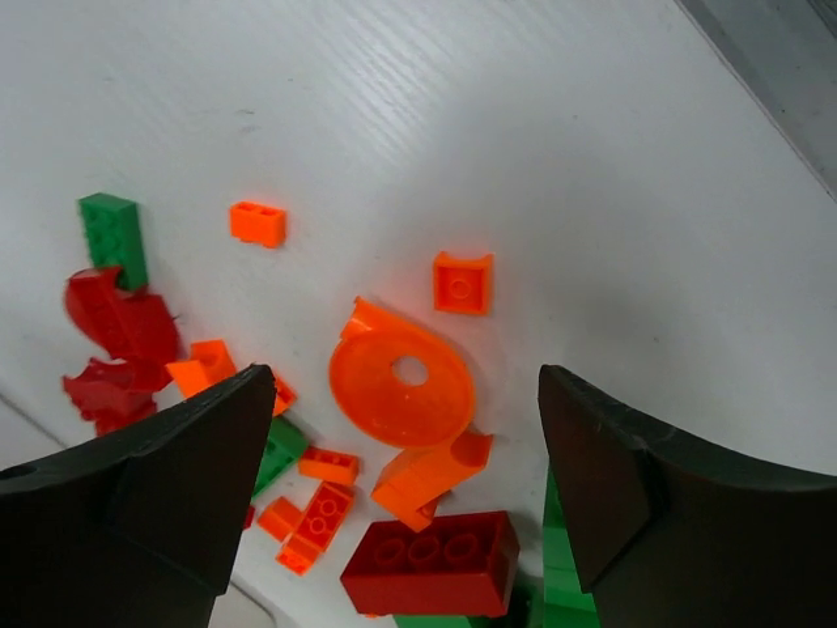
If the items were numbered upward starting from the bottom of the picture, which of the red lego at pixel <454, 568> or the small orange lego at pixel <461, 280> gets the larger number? the small orange lego
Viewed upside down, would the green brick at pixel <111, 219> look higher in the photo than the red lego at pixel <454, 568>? no
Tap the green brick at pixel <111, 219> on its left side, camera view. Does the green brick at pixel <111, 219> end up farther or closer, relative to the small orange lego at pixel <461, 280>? closer
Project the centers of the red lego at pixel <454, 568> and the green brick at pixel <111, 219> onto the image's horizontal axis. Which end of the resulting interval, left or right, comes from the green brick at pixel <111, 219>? left
